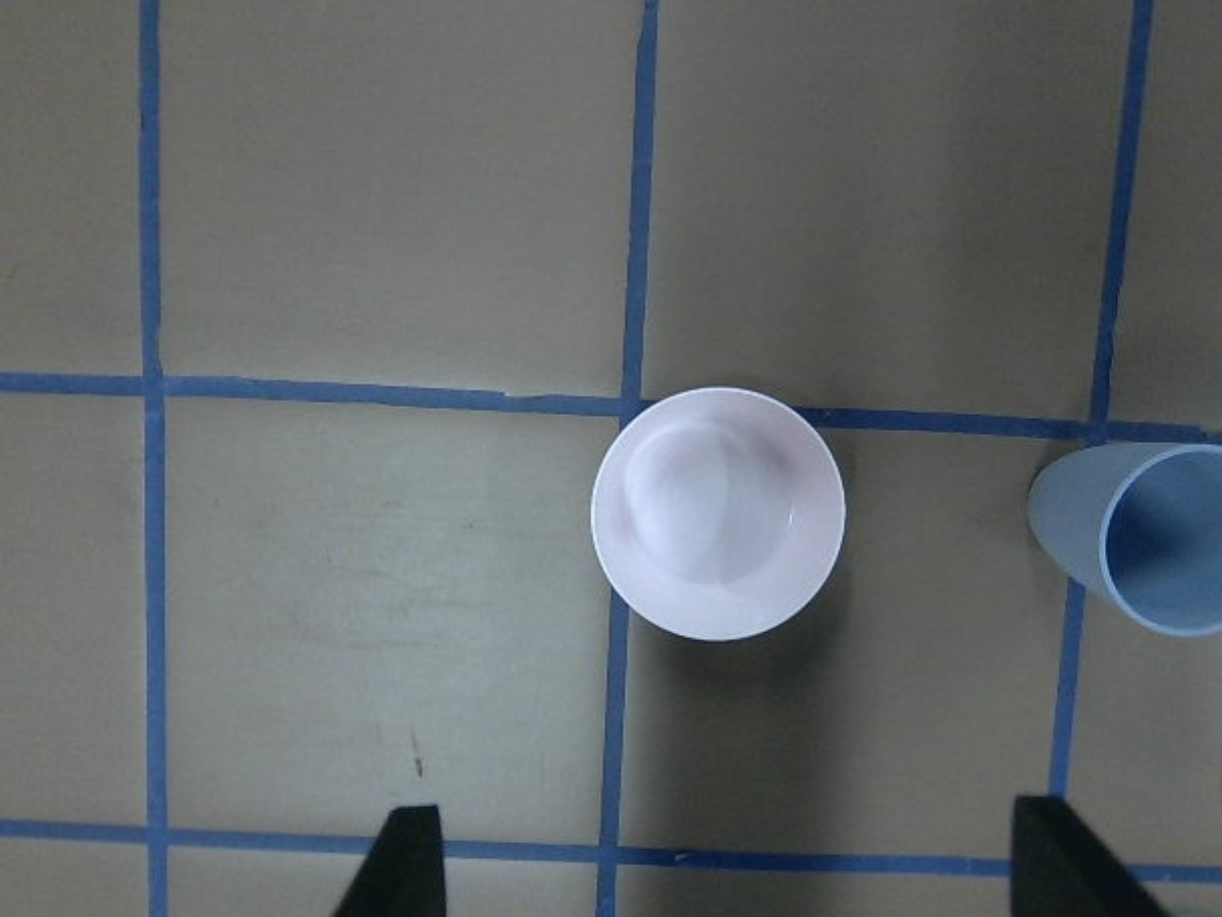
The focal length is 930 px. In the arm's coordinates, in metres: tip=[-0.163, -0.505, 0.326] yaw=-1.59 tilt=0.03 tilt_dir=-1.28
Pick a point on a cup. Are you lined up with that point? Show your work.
Cup: at (1172, 531)
Spot straight below the gripper: (659, 533)
Gap right in the picture ≈ 0.242 m
Gap up in the picture ≈ 0.002 m
Picture right, in the arm's axes = (cos(yaw), sin(yaw)) = (cos(-1.59), sin(-1.59)) = (-0.019, -1.000)
Picture up, in the arm's axes = (-sin(yaw), cos(yaw)) = (1.000, -0.019)
Move = gap right × picture right + gap up × picture up = 0.242 × (-0.019, -1.000) + 0.002 × (1.000, -0.019) = (-0.003, -0.242) m
Target = tip + move = (-0.163, -0.505) + (-0.003, -0.242) = (-0.166, -0.747) m
Length of the move = √((-0.003)² + (-0.242)²) = 0.242 m
Lined up (within 0.02 m)? 0.242 ≥ 0.02, so no
